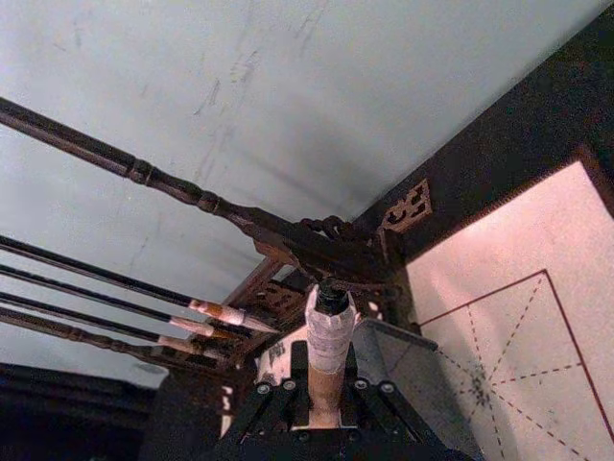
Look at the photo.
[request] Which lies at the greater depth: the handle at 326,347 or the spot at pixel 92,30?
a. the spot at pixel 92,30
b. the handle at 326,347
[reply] a
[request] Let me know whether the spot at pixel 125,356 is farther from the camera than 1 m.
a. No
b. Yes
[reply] a
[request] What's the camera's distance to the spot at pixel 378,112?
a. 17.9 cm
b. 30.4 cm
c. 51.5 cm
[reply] b
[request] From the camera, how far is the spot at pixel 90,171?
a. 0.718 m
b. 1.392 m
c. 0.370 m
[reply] c
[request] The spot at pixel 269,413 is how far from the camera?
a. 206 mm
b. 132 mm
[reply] b
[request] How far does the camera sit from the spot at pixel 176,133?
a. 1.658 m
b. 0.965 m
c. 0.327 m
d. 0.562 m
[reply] c
